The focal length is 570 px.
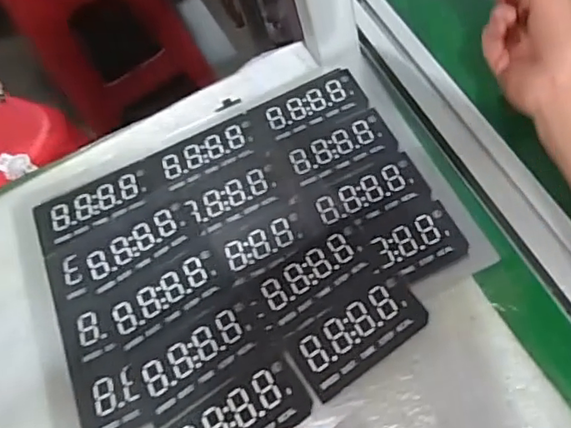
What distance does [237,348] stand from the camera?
1.311ft

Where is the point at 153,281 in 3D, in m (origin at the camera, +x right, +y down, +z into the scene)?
(-0.094, 0.049, 0.440)

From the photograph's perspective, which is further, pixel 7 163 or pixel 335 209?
pixel 7 163

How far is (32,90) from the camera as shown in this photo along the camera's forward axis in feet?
6.332

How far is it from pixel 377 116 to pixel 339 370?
21.0cm

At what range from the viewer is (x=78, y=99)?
4.540 ft

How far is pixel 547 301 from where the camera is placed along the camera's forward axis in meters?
0.374

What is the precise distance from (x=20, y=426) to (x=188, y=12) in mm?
1578

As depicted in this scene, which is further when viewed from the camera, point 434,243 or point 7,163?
point 7,163

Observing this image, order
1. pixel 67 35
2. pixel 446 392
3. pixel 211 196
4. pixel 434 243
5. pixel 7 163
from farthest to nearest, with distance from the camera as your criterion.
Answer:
1. pixel 67 35
2. pixel 7 163
3. pixel 211 196
4. pixel 434 243
5. pixel 446 392

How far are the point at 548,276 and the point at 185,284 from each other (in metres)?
0.262

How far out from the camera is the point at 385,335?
380mm

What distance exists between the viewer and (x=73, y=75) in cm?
136.2

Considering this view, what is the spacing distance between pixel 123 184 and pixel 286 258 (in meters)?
0.161

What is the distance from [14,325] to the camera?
44.8 centimetres

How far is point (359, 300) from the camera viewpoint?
0.394 meters

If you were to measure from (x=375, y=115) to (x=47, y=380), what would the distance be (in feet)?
1.022

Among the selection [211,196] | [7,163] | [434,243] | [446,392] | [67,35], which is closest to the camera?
[446,392]

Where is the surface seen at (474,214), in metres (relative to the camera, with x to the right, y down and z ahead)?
(0.143, 0.000, 0.410)

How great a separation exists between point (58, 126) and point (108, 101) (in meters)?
0.340

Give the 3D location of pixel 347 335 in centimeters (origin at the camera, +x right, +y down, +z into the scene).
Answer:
(4.3, 8.1, 38.5)

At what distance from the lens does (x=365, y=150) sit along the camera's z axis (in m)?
0.456

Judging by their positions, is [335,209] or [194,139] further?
[194,139]
